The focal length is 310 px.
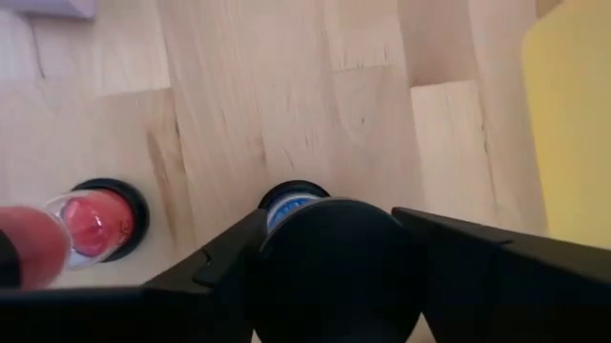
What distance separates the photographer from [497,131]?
0.20 metres

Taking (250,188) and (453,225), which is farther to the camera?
(250,188)

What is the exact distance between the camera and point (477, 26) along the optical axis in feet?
0.65

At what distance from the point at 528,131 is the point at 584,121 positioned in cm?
3.4

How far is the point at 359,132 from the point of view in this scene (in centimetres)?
19.1

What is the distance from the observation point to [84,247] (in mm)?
128

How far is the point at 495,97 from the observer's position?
0.20 metres

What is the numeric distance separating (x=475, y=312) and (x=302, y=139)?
0.14m

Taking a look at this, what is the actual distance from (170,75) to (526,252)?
18.4 cm

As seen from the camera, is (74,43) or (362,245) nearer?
(362,245)

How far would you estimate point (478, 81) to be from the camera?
0.650 feet

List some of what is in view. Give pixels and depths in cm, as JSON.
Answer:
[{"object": "red-topped black cylinder", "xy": [95, 221], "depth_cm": 13.9}]

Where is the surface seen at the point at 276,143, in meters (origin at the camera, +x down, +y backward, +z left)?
(-0.016, -0.186, 0.016)

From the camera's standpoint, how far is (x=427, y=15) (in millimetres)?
194

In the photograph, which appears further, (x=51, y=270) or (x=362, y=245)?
(x=51, y=270)

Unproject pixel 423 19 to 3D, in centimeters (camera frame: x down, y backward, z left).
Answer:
(-9.5, -19.4, -7.5)

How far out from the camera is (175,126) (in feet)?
0.59

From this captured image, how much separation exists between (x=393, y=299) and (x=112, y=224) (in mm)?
137
